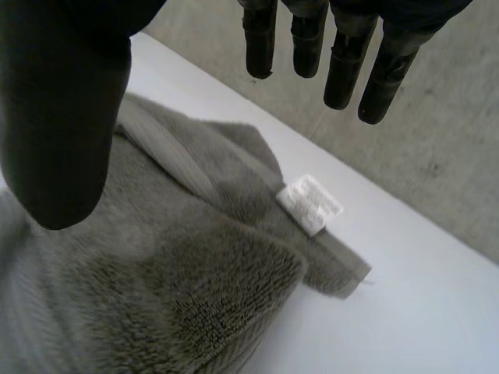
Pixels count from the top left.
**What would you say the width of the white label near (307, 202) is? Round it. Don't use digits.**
Four centimetres

